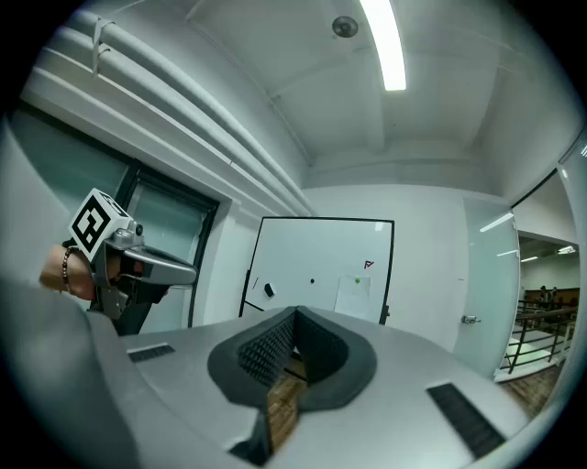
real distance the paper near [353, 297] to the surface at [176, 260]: 97.3 cm
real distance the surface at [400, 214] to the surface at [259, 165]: 167.4 cm
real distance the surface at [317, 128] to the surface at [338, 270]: 220.5 cm
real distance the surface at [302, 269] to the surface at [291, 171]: 163.3 cm
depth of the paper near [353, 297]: 85.2 cm
